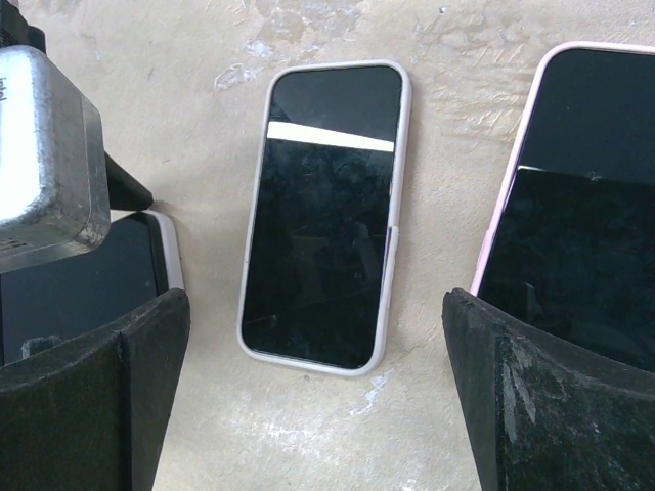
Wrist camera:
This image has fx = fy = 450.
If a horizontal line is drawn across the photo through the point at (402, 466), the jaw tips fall above it.
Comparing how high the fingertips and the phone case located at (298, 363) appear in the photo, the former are higher.
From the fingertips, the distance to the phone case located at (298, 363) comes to 7.1 centimetres.
